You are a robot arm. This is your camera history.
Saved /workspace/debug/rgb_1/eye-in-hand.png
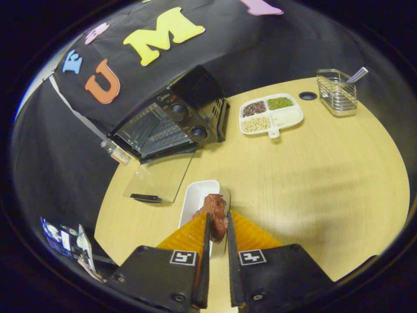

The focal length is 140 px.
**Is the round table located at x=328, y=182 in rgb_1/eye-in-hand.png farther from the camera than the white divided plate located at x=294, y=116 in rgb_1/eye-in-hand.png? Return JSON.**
{"result": false}

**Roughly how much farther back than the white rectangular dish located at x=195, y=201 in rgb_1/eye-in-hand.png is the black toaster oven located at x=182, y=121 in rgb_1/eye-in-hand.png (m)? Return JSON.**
{"result_m": 0.047}

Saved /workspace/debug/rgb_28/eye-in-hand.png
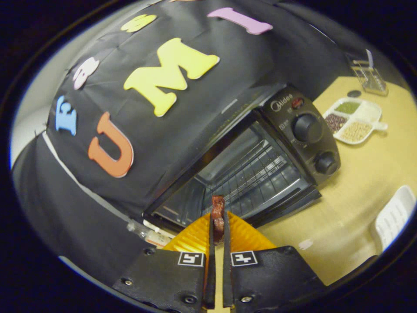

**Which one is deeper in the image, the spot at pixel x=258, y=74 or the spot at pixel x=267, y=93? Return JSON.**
{"result": "spot at pixel x=258, y=74"}

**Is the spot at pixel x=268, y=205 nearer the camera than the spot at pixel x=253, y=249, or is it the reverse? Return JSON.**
{"result": "spot at pixel x=253, y=249"}

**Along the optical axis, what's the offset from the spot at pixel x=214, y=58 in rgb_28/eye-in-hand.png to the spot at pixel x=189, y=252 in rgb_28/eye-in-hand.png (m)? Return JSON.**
{"result_m": -0.335}

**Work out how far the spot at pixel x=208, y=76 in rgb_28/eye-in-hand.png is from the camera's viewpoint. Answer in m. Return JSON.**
{"result_m": 0.440}

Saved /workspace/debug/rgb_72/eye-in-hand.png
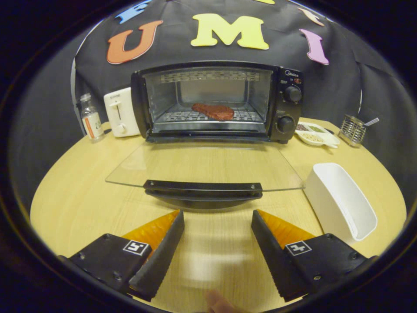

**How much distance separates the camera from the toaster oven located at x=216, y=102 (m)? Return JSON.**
{"result_m": 0.449}

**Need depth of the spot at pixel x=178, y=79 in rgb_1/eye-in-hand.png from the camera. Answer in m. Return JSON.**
{"result_m": 0.252}

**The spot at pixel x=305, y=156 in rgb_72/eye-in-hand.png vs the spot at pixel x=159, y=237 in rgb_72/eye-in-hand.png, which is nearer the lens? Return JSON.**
{"result": "spot at pixel x=159, y=237 in rgb_72/eye-in-hand.png"}

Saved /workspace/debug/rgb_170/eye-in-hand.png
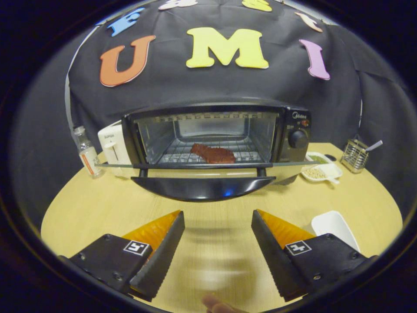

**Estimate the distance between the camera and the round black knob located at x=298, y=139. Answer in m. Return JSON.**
{"result_m": 0.199}

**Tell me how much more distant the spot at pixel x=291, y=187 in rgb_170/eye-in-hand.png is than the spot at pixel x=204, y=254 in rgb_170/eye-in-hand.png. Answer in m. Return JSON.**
{"result_m": 0.119}

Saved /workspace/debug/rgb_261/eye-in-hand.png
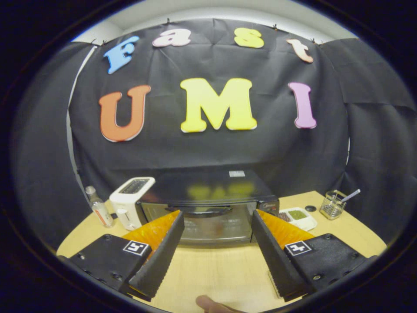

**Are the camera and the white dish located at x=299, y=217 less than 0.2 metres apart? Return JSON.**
{"result": false}

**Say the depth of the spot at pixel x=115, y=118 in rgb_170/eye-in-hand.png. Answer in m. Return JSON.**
{"result_m": 0.535}

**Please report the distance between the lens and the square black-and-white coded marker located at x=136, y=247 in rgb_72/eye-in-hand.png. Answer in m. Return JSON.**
{"result_m": 0.063}

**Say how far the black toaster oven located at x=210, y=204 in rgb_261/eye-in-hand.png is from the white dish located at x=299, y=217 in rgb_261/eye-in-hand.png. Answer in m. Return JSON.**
{"result_m": 0.378}

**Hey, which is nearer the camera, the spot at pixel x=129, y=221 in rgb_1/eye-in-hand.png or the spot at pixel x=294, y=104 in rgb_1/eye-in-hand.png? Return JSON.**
{"result": "spot at pixel x=294, y=104 in rgb_1/eye-in-hand.png"}

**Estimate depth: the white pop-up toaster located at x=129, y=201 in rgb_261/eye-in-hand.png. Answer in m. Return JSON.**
{"result_m": 0.345}

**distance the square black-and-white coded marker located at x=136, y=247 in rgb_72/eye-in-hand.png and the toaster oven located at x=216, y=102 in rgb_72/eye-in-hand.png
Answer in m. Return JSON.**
{"result_m": 0.483}

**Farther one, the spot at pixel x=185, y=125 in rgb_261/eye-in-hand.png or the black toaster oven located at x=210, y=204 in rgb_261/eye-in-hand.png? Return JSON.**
{"result": "spot at pixel x=185, y=125 in rgb_261/eye-in-hand.png"}

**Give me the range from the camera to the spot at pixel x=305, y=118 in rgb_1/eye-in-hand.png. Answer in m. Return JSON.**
{"result_m": 0.260}

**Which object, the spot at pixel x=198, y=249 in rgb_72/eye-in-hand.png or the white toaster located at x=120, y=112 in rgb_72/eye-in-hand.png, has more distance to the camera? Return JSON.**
{"result": "white toaster located at x=120, y=112 in rgb_72/eye-in-hand.png"}

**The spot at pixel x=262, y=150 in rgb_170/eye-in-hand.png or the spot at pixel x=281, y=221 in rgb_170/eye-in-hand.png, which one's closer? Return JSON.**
{"result": "spot at pixel x=281, y=221 in rgb_170/eye-in-hand.png"}

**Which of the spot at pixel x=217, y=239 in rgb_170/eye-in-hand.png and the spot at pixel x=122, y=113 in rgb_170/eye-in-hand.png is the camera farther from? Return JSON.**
{"result": "spot at pixel x=122, y=113 in rgb_170/eye-in-hand.png"}

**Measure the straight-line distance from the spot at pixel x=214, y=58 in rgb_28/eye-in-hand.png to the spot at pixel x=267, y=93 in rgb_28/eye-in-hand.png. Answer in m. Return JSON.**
{"result_m": 0.460}

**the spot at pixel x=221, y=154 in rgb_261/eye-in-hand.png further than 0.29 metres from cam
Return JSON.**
{"result": true}

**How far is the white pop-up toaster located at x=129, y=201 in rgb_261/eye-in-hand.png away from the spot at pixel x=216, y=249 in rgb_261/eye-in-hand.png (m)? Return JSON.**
{"result_m": 0.297}

